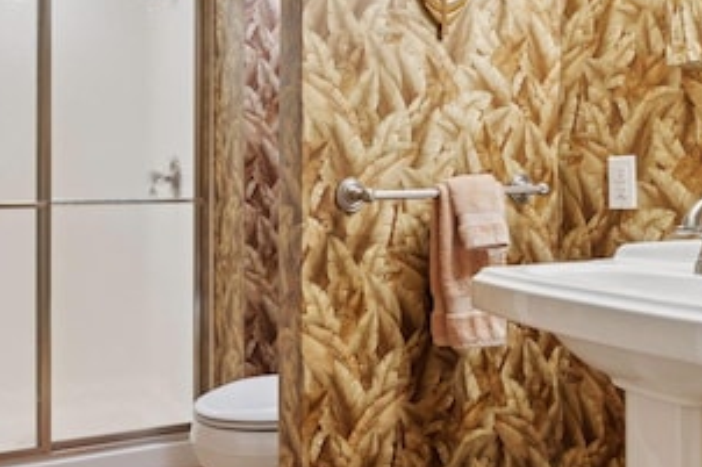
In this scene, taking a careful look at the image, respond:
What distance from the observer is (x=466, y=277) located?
1.87 m

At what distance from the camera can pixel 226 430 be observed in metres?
2.15

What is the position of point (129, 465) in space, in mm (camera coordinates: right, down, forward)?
(-852, 879, 2939)

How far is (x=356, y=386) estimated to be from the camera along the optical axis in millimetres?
1850

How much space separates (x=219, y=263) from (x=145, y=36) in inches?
37.6

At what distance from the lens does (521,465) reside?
2107 mm

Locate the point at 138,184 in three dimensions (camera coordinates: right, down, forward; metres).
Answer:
(-0.85, -0.20, 2.97)

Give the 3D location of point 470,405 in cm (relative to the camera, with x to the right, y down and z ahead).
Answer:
(30, 43, 202)

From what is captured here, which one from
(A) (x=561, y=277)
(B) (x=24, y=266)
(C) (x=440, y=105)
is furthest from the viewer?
(B) (x=24, y=266)

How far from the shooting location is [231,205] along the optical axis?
2972 mm

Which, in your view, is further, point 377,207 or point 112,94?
point 112,94

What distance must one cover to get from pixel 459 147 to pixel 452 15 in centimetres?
33

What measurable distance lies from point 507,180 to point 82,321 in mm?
1765

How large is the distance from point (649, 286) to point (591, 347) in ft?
1.06

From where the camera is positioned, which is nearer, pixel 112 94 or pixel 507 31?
pixel 507 31

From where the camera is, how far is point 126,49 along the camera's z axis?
2896 mm

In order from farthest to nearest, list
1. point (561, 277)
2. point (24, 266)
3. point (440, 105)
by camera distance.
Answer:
point (24, 266) → point (440, 105) → point (561, 277)

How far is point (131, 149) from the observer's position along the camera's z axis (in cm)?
294

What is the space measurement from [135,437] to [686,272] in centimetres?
217

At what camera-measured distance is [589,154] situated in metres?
2.03

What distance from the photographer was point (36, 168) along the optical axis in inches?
109

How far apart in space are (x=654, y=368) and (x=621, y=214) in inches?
28.9

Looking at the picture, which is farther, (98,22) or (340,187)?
(98,22)
